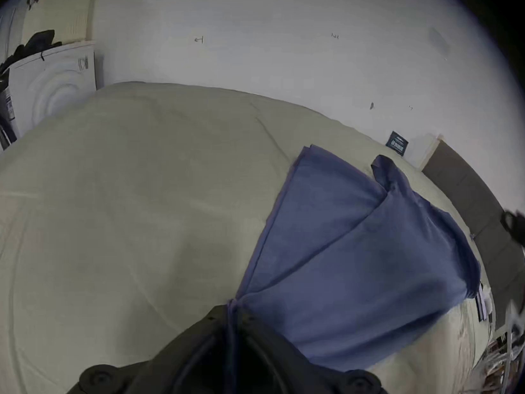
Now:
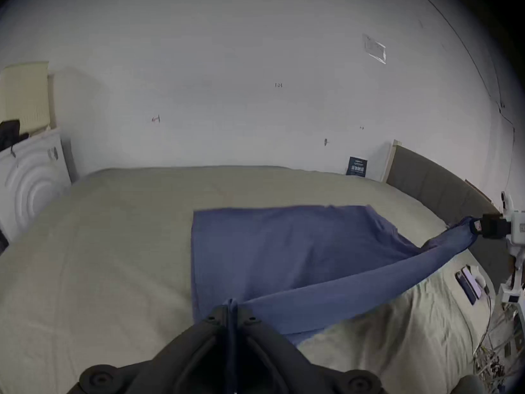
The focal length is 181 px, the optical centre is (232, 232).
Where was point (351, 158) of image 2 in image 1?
[393, 133]
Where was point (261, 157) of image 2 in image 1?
[301, 99]
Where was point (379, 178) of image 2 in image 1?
[416, 164]
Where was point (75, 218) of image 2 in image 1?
[93, 105]
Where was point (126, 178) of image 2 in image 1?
[156, 86]
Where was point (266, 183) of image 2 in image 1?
[302, 115]
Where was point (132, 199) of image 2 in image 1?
[157, 95]
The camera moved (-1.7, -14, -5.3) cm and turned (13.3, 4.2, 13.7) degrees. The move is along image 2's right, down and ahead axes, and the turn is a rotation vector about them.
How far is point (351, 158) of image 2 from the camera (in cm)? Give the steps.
Same point in image 1: (393, 133)
Lens distortion: too large to triangulate
Estimated depth ≈ 97.0 cm
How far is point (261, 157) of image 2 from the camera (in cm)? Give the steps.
Same point in image 1: (301, 99)
Lens distortion: too large to triangulate
Estimated depth ≈ 95.1 cm
